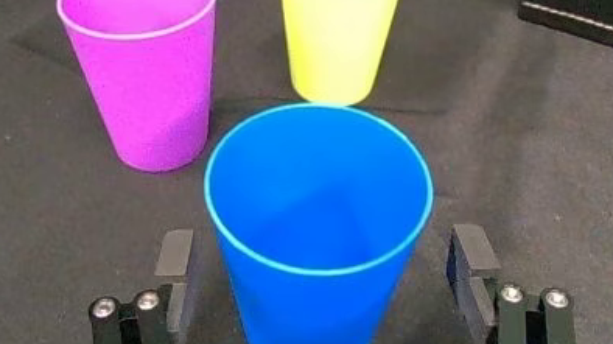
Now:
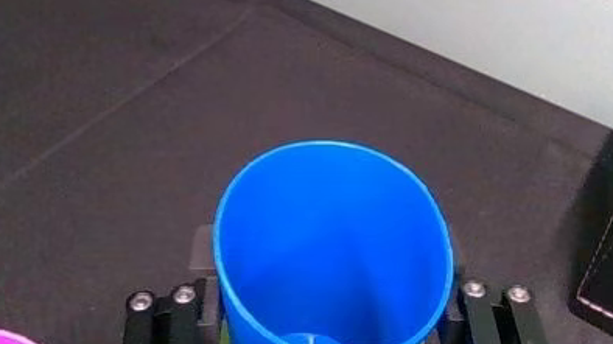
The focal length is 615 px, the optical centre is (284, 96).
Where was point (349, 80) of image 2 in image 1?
out of view
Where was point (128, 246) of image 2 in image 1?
hidden
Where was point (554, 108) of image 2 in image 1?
out of view
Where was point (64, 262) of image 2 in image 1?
hidden
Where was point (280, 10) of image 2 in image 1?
out of view
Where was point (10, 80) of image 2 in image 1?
out of view
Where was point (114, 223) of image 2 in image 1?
out of view
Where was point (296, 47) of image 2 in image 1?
out of view
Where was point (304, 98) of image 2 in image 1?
out of view
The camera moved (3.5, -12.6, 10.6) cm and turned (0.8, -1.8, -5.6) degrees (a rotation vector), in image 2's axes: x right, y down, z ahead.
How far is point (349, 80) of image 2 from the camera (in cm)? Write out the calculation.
Match in image 1: out of view, so can't triangulate
Depth ≈ 40.1 cm
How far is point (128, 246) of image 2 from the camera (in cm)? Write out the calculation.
Match in image 1: hidden, so can't triangulate
Depth ≈ 29.0 cm
